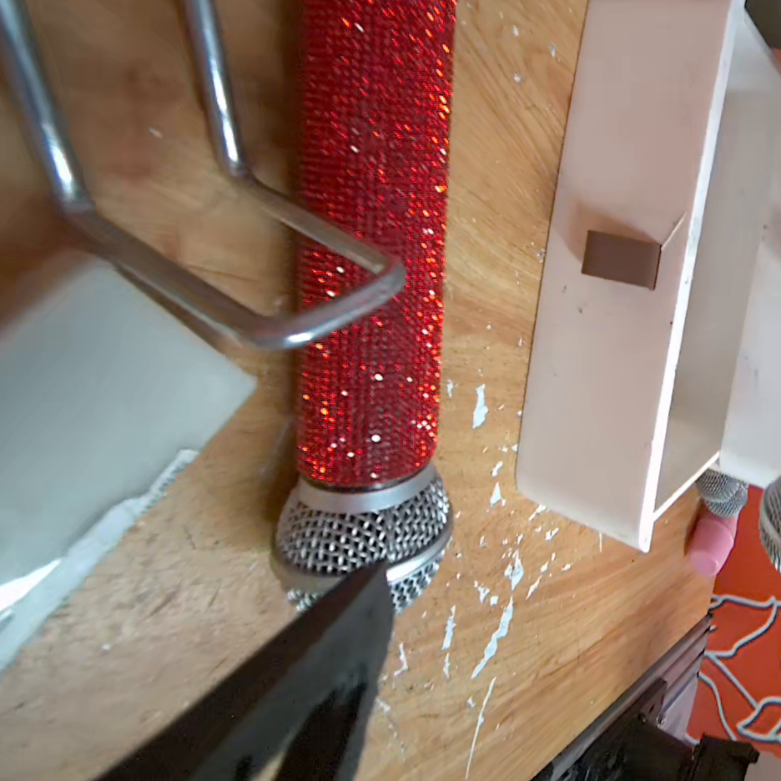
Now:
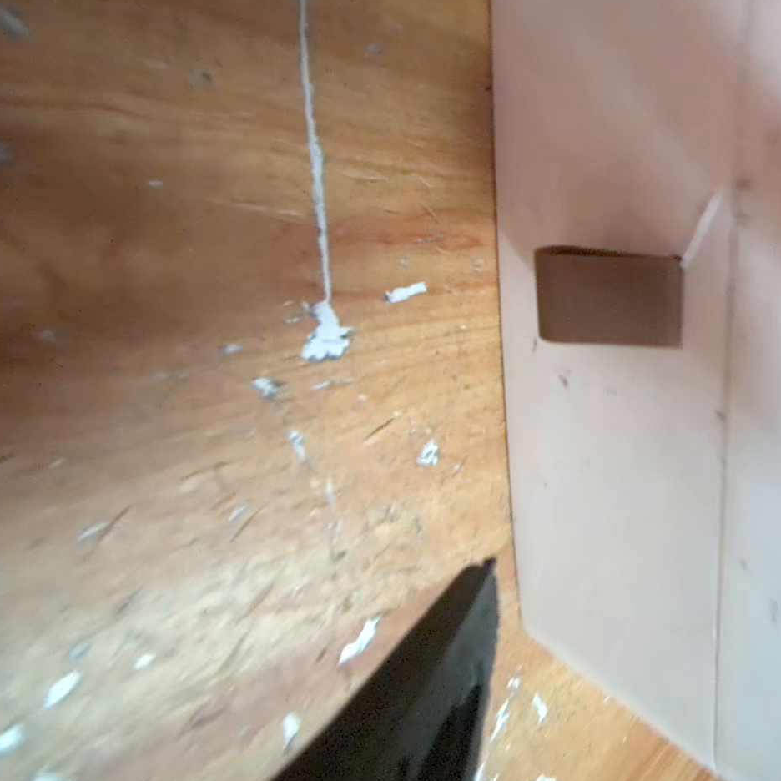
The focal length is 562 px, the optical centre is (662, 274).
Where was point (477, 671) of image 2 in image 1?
on the gripper
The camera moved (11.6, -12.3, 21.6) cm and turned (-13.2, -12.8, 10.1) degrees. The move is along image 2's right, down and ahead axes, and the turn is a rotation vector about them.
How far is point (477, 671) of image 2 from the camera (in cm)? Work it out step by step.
Match in image 1: it moves with the camera, so can't triangulate
Depth by eye ~ 9.4 cm
